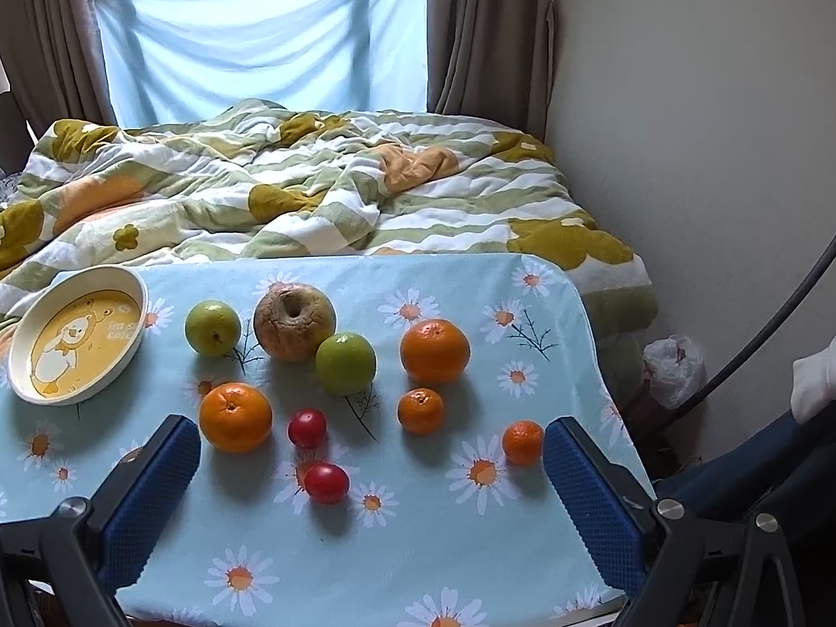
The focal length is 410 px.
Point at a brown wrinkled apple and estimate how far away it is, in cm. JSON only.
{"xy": [295, 321], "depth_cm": 33.8}
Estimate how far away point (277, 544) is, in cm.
25.7
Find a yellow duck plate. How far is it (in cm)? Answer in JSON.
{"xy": [80, 342], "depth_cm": 37.9}
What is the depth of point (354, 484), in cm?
29.3
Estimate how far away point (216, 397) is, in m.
0.295
